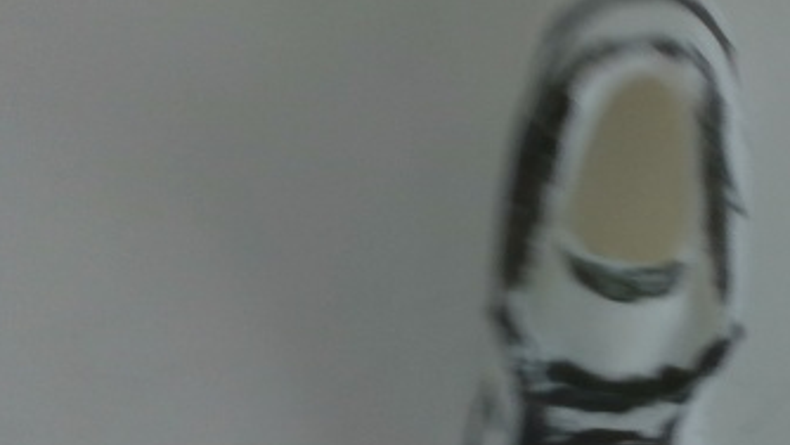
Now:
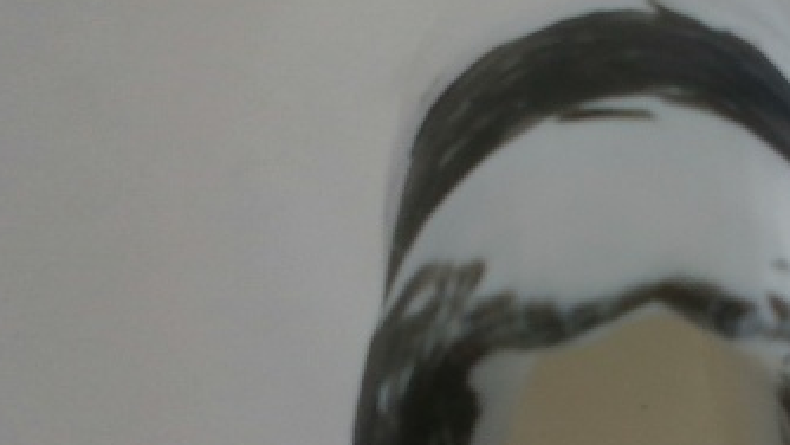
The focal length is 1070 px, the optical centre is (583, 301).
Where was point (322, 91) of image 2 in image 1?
out of view
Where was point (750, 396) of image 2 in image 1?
moved
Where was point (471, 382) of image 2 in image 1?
moved
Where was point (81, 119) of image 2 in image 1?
out of view
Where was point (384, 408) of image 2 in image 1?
on the gripper
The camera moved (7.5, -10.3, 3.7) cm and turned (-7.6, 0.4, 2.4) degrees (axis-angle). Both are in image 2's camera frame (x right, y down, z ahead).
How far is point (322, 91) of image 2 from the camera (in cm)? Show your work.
Match in image 1: out of view, so can't triangulate
Estimated depth: about 18.3 cm
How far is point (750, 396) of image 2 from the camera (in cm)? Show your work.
Match in image 1: it moved, so can't triangulate
Estimated depth: about 9.4 cm
